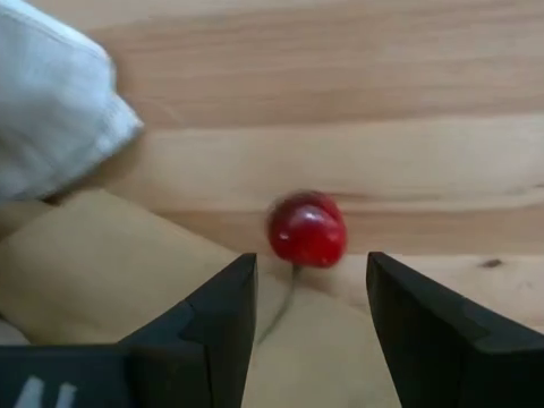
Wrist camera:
Before the grasp: does the small glossy red berry at (307, 230) fit within a 1 cm grip aperture? (yes/no)
Answer: No
